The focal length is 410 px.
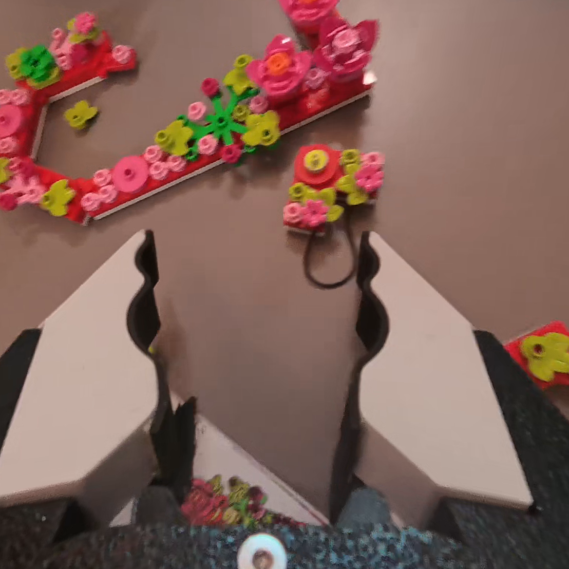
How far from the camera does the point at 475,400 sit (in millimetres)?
78

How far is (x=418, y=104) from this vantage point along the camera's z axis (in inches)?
6.60

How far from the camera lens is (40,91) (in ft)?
0.596

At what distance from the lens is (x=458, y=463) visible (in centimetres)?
6.7

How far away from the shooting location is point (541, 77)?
163 millimetres

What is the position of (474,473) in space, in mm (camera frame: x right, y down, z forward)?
(29, 29, 66)

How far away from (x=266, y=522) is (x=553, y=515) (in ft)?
0.370

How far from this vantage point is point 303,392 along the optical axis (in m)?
0.157

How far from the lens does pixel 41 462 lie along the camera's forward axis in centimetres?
6.2

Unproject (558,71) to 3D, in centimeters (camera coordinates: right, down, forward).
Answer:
(10.3, -8.1, 16.2)

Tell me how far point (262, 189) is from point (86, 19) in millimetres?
107

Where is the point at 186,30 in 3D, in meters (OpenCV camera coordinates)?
(-0.046, -0.119, 0.186)

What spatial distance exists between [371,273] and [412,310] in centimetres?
2.4

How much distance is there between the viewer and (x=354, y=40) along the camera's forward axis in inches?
5.67

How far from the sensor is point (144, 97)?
0.184 meters
